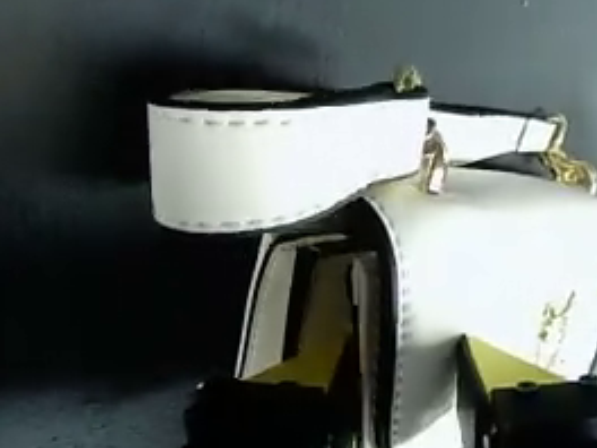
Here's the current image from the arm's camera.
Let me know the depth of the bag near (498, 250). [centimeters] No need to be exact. 12cm or so.
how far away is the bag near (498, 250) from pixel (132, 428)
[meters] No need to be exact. Around 0.11m, point to point.
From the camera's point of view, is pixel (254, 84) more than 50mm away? Yes
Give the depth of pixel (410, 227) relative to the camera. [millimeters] Its depth is about 100mm.
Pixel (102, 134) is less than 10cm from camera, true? Yes
